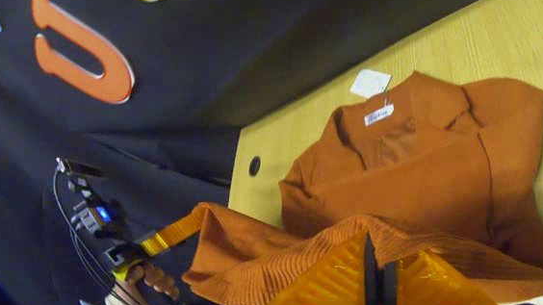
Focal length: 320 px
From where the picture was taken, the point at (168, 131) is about 0.88 metres away.
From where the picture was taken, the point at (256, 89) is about 0.63 metres away.
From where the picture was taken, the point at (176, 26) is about 0.43 metres away.
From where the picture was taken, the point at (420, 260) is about 0.11 metres away.
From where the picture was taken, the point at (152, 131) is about 0.88 metres away.
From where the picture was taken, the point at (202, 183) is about 1.05 metres away.
